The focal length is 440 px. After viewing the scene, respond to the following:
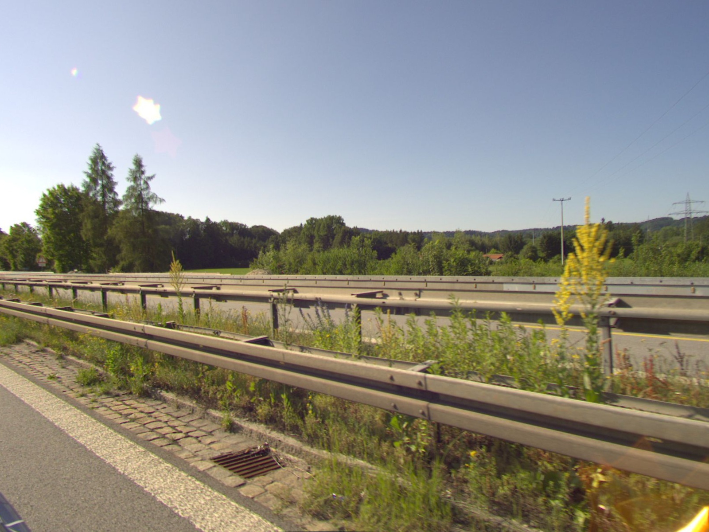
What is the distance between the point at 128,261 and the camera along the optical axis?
1779 inches

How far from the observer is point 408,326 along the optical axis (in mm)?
7743

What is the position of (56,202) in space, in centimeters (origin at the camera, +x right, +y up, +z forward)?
(-3776, 777, 5398)

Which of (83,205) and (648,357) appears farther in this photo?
(83,205)

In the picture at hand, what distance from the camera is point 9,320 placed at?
10086 mm

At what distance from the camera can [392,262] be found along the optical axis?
23.9m

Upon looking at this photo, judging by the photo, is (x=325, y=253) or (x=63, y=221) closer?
(x=325, y=253)

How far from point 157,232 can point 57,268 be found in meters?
26.0

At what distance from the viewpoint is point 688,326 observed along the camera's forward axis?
11.6ft

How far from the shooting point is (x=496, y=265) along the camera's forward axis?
17.6m

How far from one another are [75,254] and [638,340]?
68.1 metres

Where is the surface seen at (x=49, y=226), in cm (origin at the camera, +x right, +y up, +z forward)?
(-3812, 477, 5320)

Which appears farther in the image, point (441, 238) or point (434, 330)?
point (441, 238)

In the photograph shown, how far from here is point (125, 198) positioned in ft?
149

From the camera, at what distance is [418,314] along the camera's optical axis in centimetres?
423

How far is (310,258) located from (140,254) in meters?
27.1

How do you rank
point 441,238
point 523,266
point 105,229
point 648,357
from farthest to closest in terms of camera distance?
1. point 105,229
2. point 441,238
3. point 523,266
4. point 648,357

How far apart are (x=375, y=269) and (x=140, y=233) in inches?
1295

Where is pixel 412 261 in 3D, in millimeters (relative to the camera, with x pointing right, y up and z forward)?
(2756, 196, 21342)

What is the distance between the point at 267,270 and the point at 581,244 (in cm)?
2698

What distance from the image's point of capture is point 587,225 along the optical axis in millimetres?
2390

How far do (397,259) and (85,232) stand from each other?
41904 mm

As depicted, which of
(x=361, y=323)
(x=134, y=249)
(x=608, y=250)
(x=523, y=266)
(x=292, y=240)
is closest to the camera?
(x=608, y=250)
